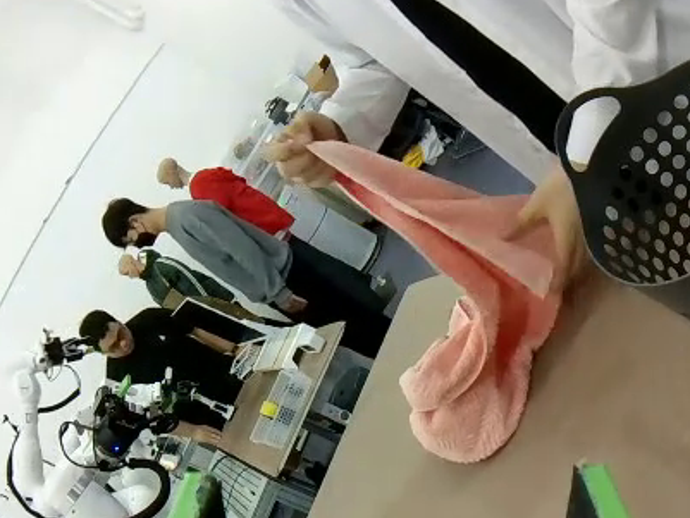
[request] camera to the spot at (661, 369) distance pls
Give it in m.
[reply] Approximately 0.60 meters
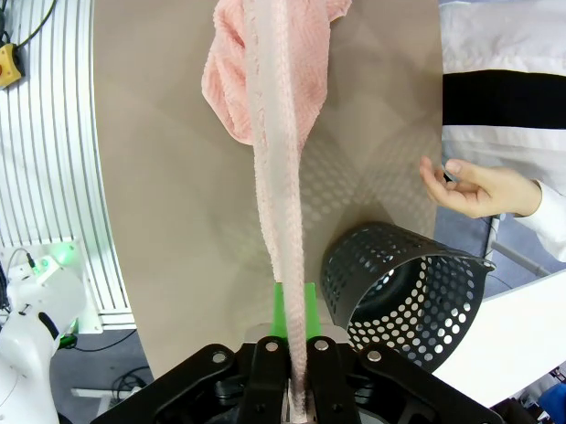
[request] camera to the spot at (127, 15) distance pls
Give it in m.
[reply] Approximately 0.41 meters
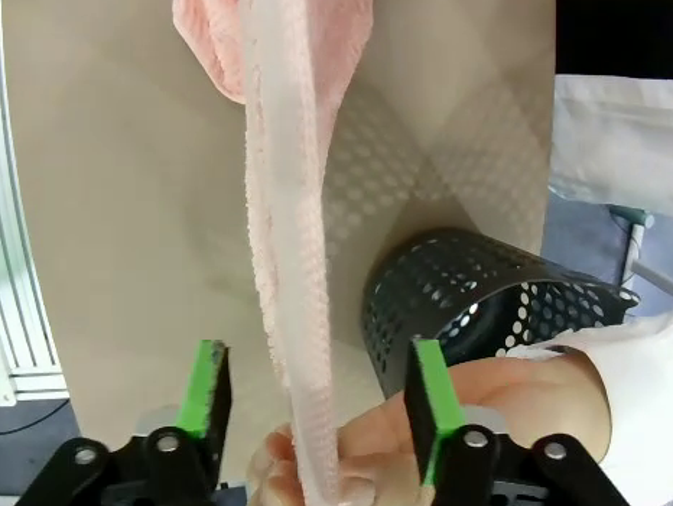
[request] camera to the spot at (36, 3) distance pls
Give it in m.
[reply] Approximately 0.40 meters
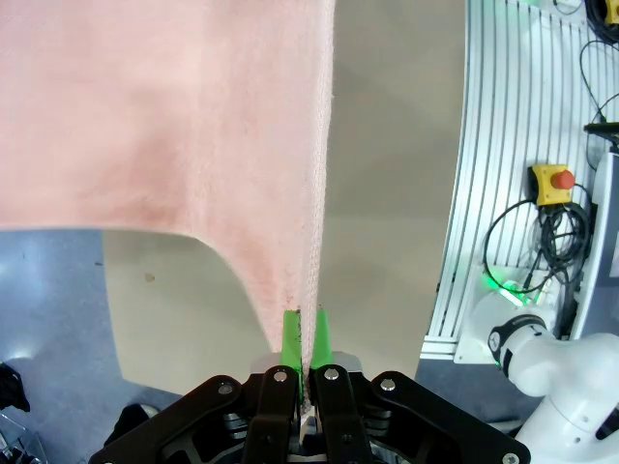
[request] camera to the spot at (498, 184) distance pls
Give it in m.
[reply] Approximately 0.64 meters
